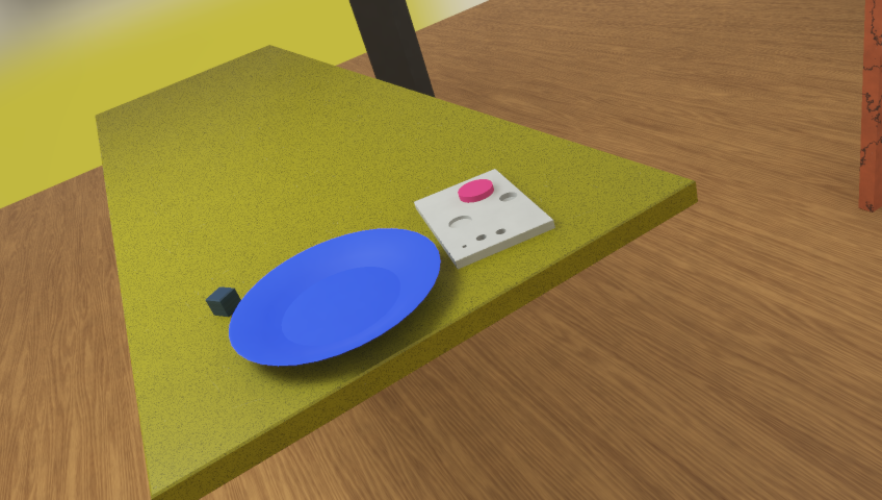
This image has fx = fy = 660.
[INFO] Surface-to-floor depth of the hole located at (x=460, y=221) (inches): 0.2
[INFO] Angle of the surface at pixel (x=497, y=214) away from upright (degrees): 90
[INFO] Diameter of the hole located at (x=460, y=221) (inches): 1.1
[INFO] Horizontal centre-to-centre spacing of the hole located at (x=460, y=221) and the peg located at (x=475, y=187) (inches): 2.6
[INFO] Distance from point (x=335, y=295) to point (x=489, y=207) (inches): 8.3
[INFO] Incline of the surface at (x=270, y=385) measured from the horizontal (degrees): 0
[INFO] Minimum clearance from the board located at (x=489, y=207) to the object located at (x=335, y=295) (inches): 0.7
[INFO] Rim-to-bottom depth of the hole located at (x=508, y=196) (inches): 0.3
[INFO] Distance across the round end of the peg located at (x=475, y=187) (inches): 1.8
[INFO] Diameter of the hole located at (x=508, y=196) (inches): 0.9
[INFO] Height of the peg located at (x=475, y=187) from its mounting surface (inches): 0.3
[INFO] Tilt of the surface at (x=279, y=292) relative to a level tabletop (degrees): 24
